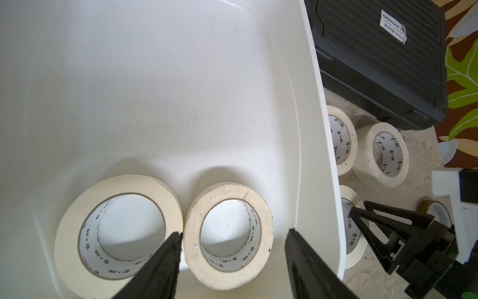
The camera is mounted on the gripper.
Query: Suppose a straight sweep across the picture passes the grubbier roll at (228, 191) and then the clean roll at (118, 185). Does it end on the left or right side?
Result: left
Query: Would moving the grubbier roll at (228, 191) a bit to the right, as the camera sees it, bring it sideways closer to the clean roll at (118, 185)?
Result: no
